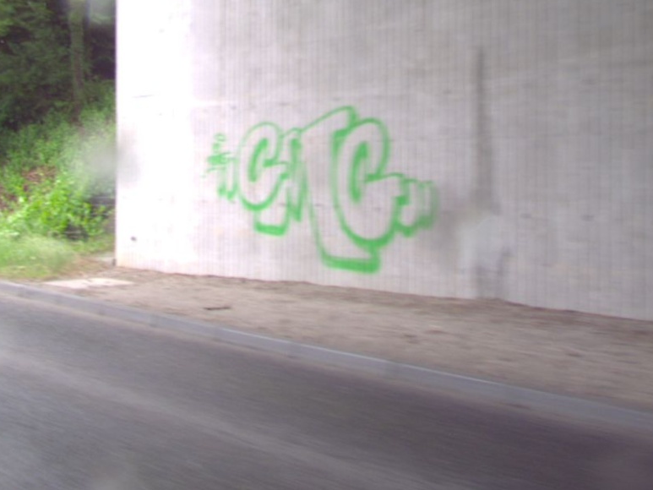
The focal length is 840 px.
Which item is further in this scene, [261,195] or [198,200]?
[198,200]

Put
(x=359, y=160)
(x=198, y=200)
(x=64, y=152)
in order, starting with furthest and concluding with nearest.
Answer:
(x=64, y=152) → (x=198, y=200) → (x=359, y=160)

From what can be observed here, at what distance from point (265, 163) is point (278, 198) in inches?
18.7

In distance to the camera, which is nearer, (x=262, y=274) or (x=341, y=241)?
(x=341, y=241)

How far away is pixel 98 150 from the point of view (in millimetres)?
18827

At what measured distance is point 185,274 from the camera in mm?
11906

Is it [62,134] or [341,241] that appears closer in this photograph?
[341,241]

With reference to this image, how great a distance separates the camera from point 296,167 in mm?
10266

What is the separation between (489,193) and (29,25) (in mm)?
24205

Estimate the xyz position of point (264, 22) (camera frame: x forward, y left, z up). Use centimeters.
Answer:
(1050, 79, 275)

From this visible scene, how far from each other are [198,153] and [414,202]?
3814 millimetres

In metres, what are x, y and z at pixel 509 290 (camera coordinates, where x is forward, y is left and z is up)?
(8.29, -1.77, -0.42)

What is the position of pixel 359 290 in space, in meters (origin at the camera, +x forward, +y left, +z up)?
(9.57, -0.36, -0.49)

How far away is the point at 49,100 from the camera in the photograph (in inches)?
997

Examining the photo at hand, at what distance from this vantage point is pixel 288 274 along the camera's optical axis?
34.2 ft

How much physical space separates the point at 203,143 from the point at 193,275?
179cm

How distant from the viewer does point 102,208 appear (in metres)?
16.5

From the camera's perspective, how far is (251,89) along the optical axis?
10.7 metres

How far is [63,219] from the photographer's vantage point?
1568 cm

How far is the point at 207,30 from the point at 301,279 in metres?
3.70

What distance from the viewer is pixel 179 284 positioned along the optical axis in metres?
11.0

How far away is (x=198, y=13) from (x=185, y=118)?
1434mm

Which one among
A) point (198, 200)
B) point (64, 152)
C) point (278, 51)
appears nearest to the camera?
point (278, 51)
